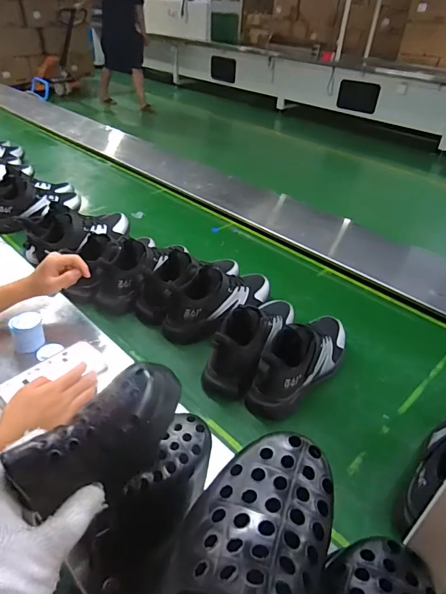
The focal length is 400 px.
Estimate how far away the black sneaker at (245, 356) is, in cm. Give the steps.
Opposite edges: (276, 300), (212, 398)
Real size parallel to the image plane ≈ 21.3 cm
Size in pixels = √((276 - 212)² + (398 - 300)²) = 117 px
Depth = focal length · real size / size in pixels = 400 · 21.3 / 117 = 72.8 cm
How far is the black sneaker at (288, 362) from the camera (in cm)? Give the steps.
Opposite edges: (247, 408), (338, 320)
Real size parallel to the image plane ≈ 22.2 cm
Size in pixels = √((338 - 247)² + (408 - 320)²) = 127 px
Depth = focal length · real size / size in pixels = 400 · 22.2 / 127 = 69.9 cm
